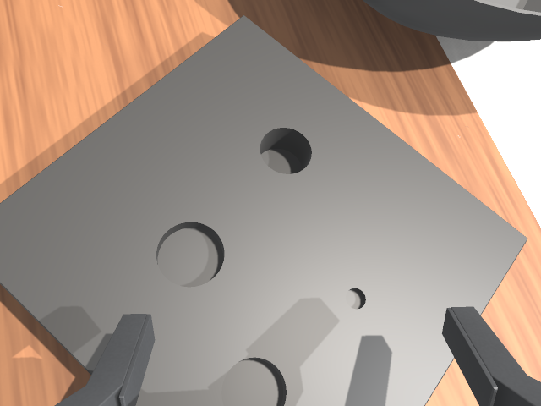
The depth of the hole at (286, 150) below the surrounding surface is 1.9 centimetres.
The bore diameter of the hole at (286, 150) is 2.2 centimetres.
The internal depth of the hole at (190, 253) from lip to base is 0.7 centimetres.
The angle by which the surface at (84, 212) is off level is 0°.
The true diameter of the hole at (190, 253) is 2.5 centimetres.
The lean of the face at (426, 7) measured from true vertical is 28°.
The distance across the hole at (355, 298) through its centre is 0.8 centimetres.
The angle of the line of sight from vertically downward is 24°.
